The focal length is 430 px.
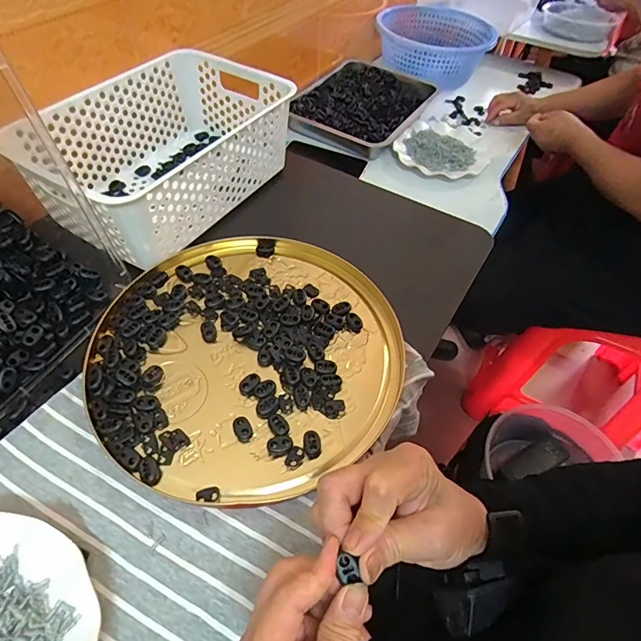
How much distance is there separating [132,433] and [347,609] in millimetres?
229

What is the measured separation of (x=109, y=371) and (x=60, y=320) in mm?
80

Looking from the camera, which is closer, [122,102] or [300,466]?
[300,466]

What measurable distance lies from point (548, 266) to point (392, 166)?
340 mm

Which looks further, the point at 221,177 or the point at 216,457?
the point at 221,177

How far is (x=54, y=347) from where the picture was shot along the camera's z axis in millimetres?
420

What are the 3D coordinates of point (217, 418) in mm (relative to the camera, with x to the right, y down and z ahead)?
(-92, 87, 387)

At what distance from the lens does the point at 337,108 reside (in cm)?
89.2

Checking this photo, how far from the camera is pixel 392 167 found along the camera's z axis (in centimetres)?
83.1

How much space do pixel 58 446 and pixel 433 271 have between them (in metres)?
0.49

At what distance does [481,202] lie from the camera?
0.81m

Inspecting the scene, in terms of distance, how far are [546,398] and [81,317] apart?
1.41m

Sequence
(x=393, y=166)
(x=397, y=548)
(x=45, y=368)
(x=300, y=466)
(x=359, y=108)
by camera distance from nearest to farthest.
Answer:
(x=397, y=548) < (x=300, y=466) < (x=45, y=368) < (x=393, y=166) < (x=359, y=108)

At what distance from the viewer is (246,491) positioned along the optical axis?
13.75 inches

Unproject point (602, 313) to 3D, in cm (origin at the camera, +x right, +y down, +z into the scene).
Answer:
(52.3, -1.2, 80.6)

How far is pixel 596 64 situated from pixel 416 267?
0.98 metres

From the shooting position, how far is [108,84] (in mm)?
550

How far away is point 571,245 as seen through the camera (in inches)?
30.99

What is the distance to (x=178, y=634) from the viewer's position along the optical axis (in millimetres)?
293

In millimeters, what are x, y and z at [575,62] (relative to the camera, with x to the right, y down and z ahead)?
(671, -679, 1145)

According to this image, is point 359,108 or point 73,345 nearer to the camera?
point 73,345

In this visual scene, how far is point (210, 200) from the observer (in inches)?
20.36

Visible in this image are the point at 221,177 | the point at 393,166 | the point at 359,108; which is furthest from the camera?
the point at 359,108
